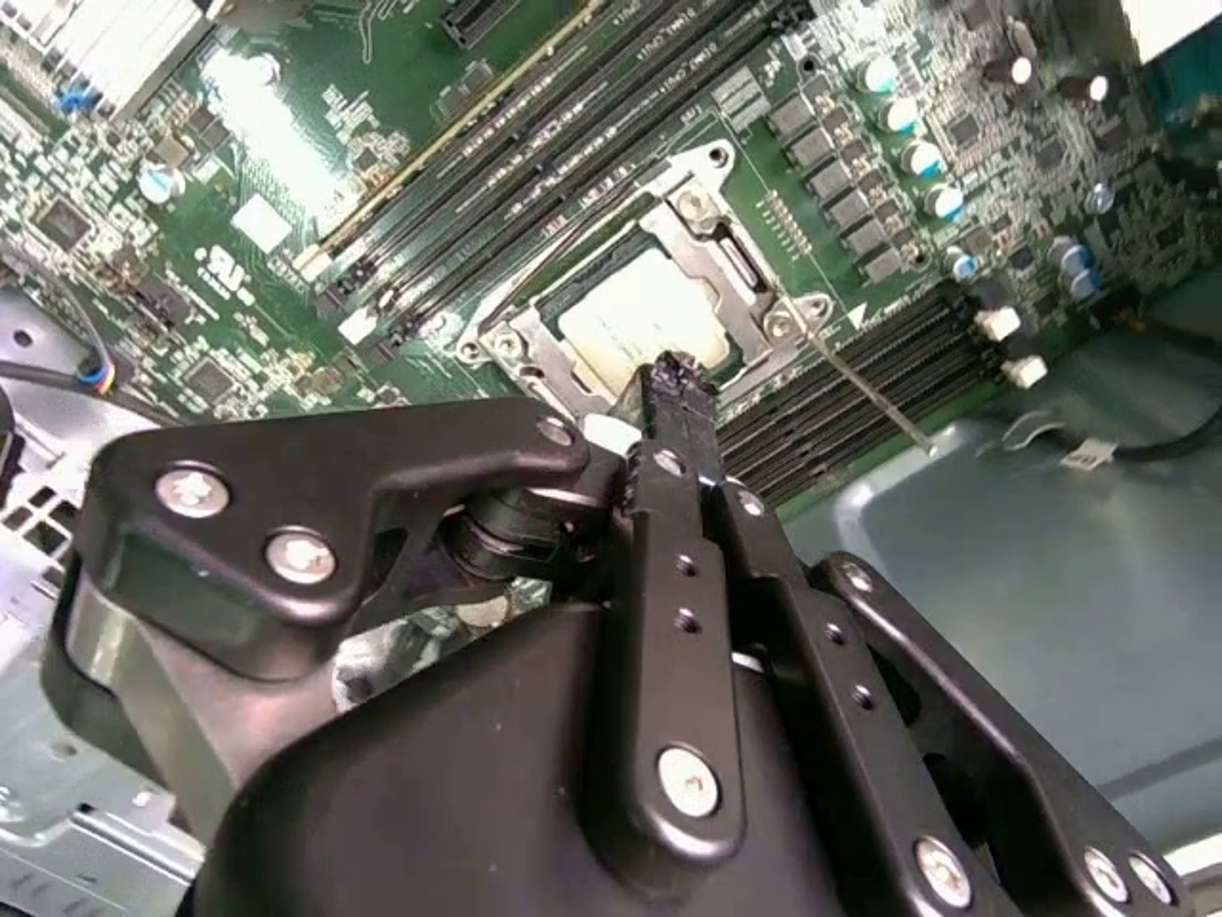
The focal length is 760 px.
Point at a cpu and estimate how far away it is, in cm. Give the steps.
Pixel: (640, 316)
Endpoints: (595, 368), (706, 294)
Size in the image = sqrt((706 - 595)**2 + (368 - 294)**2) = 133 px
Real size ~ 4.0 cm
Depth = focal length * real size / size in the image = 760 * 4.0 / 133 = 22.9 cm
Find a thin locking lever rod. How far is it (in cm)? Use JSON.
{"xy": [869, 392], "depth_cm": 24.3}
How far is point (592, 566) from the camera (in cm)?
11.1
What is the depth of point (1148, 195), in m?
0.218
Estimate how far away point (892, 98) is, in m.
0.203
